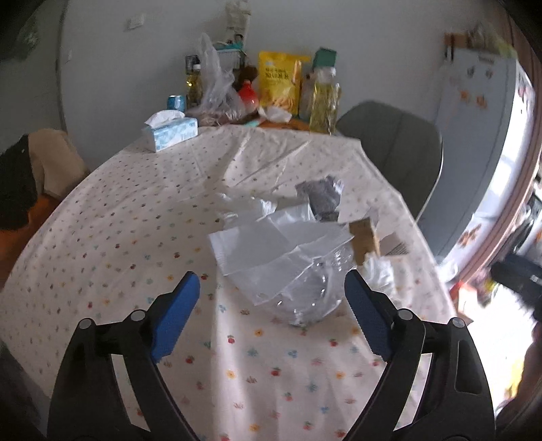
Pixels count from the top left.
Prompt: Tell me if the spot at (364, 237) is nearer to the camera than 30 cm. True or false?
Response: true

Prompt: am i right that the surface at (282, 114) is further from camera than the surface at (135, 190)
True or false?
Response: true

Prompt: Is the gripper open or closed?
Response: Open

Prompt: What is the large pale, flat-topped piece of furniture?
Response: A table

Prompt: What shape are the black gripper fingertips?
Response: Rounded

